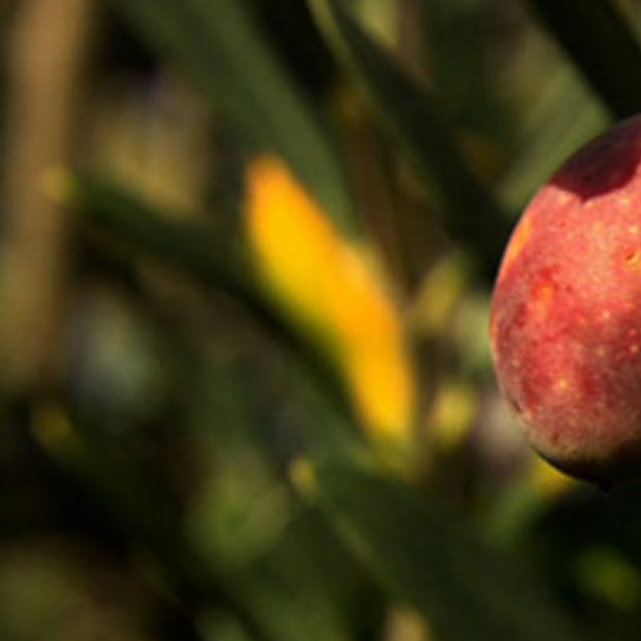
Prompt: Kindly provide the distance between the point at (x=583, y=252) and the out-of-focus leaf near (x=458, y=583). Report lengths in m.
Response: Roughly 0.067 metres

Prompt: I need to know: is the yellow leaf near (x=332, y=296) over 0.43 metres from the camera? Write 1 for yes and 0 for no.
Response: 0

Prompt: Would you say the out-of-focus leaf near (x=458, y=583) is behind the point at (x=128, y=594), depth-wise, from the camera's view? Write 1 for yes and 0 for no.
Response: 0

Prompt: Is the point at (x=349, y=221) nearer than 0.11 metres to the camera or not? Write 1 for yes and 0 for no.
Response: 0

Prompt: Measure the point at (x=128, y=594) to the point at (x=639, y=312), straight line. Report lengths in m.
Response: Roughly 0.209 metres

